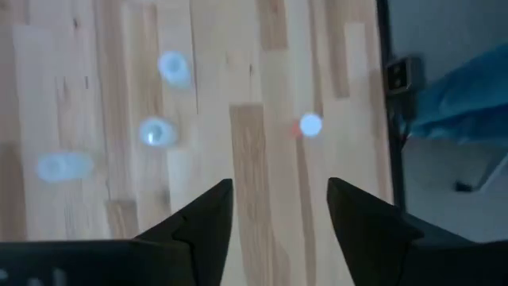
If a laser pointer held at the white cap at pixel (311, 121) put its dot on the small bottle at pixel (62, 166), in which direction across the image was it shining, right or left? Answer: left
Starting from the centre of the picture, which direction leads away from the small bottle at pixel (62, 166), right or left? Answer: right
